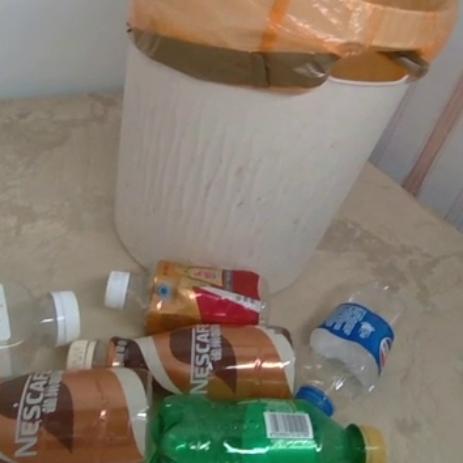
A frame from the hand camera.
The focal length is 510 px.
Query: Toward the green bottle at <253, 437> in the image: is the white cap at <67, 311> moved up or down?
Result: down
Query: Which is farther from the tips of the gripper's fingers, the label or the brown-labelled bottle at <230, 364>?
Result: label
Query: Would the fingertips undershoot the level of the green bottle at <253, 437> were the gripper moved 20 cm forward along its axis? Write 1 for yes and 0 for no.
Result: 0
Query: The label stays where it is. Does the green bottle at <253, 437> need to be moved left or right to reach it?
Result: right
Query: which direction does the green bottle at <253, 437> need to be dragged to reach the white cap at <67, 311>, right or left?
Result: left
